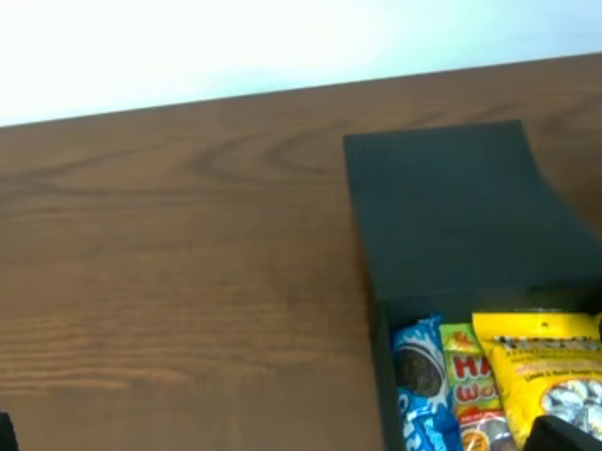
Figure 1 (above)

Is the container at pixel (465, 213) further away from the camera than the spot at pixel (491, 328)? Yes.
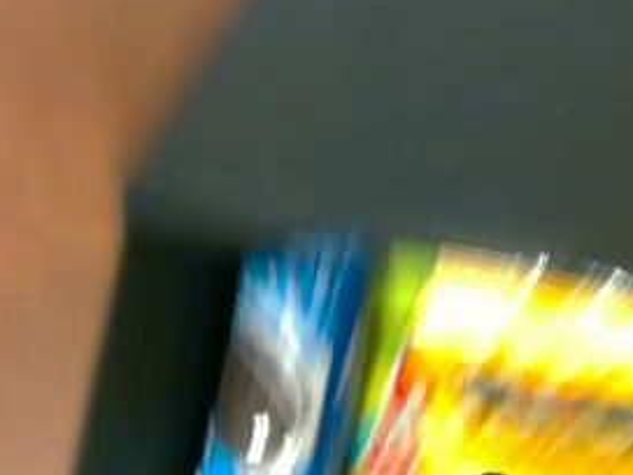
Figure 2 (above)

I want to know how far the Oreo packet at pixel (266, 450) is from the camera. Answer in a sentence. I'd say 0.221 metres.
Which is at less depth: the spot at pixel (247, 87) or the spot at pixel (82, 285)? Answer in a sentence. That's the spot at pixel (247, 87).
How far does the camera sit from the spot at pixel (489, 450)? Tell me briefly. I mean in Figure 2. Depth: 0.185 metres.
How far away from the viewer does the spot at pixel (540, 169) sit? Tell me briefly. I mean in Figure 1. Looks like 0.605 metres.
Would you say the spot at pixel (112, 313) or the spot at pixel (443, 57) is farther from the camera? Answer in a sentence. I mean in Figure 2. I think the spot at pixel (443, 57).
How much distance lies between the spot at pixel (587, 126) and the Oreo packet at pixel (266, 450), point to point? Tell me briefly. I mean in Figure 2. Around 0.139 metres.
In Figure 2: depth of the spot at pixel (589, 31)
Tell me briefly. Roughly 0.232 metres from the viewpoint.
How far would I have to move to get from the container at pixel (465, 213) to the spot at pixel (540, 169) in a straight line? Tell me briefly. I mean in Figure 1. 0.126 metres or so.
